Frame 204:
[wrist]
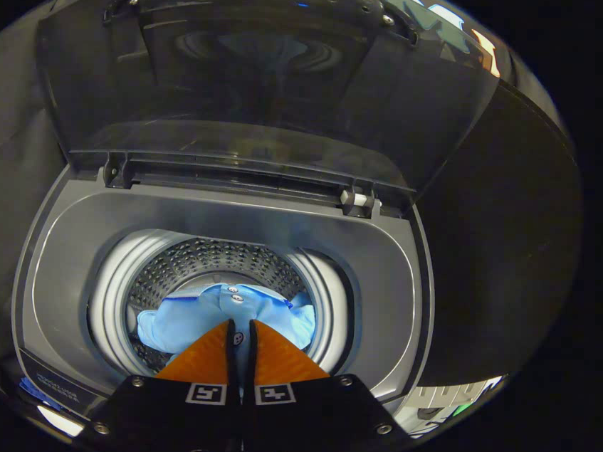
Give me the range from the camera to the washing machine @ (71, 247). 0.134 meters
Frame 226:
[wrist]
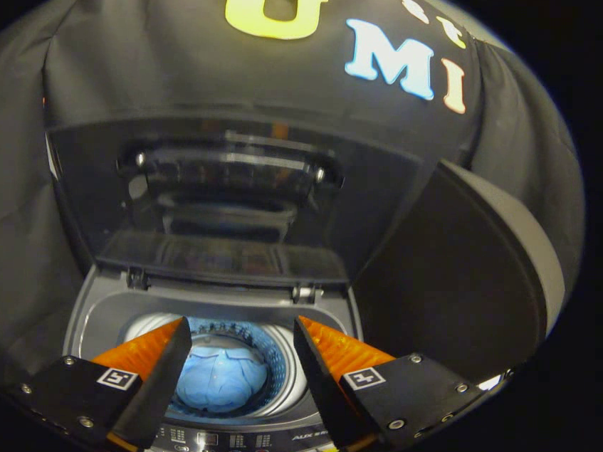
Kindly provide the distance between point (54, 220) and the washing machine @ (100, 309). 0.460 meters
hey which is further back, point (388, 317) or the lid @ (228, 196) Point (388, 317)
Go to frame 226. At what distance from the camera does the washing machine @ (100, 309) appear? 0.189 meters
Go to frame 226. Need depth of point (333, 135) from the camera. 0.173 meters
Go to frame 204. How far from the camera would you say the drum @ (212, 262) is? 0.218 meters
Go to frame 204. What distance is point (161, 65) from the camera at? 0.091 meters
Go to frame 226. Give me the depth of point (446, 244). 0.240 meters
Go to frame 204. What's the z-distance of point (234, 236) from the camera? 0.213 meters
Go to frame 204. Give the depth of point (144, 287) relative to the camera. 0.184 meters
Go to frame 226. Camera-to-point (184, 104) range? 0.481 meters
